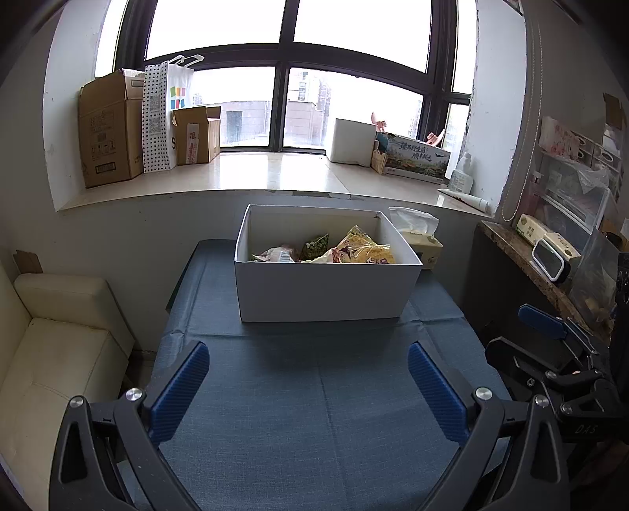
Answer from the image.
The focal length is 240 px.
**Question:** Which is farther from the spot the photo was taken from, the surface at (323, 198) or the surface at (465, 361)?
**Answer:** The farther one is the surface at (323, 198).

**Question:** How far apart, point to point, are the surface at (323, 198) and the surface at (465, 361)?
**Answer:** roughly 469 millimeters

**Question:** Who's farther from the camera here, the surface at (429, 206) or the surface at (269, 148)?
**Answer:** Farther: the surface at (269, 148)

**Question:** What is the distance between the surface at (490, 234) and the surface at (285, 345), measured point to point?
**Answer:** I'd say 687 millimeters.

**Question:** Find the distance between the surface at (490, 234) and the camera.
**Answer:** Somewhere near 594 millimeters.

**Question:** From where the camera is, is the surface at (434, 442) the more distant one compared to the surface at (285, 345)? (Y/N)
**Answer:** N

